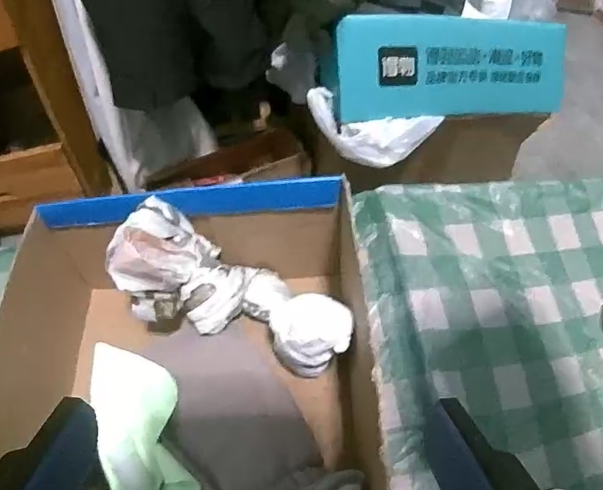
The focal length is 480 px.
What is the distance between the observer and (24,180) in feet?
2.524

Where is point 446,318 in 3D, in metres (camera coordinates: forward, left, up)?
(0.355, -0.114, -0.056)

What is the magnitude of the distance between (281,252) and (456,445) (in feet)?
0.888

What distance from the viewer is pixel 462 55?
0.546 m

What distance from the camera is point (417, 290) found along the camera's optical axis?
1.196 ft

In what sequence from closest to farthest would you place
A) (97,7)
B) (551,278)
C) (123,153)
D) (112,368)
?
(112,368) < (551,278) < (97,7) < (123,153)

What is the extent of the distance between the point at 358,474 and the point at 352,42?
0.467 metres

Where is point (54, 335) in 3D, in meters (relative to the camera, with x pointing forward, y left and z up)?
(0.316, 0.184, -0.067)

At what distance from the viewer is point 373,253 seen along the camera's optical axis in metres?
0.390

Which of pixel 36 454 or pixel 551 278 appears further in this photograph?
pixel 551 278

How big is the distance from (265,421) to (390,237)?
0.658 ft

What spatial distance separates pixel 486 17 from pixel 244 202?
477 millimetres

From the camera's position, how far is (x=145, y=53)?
52.9 cm

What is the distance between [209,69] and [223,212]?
0.351 metres

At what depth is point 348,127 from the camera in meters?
0.582

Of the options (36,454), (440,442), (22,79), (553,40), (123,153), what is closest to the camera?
(36,454)

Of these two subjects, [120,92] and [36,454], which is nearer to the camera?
[36,454]

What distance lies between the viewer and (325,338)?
0.279 metres

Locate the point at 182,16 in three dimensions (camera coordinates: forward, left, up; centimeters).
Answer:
(53.1, 14.3, 28.8)

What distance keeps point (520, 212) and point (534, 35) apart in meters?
0.304

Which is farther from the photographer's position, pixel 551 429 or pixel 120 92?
pixel 120 92

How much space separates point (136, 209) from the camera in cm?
29.7

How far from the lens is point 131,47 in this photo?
0.522 meters
